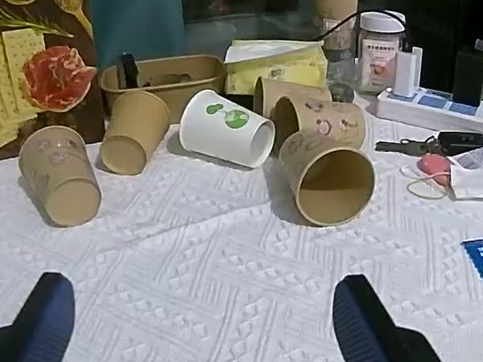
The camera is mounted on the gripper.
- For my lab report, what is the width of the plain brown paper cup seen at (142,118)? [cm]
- roughly 6.0 cm
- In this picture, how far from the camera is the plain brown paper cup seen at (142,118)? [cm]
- roughly 55.8 cm
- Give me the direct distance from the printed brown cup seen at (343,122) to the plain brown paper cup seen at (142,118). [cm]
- roughly 22.4 cm
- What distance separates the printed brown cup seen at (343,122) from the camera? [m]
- roughly 0.515 m
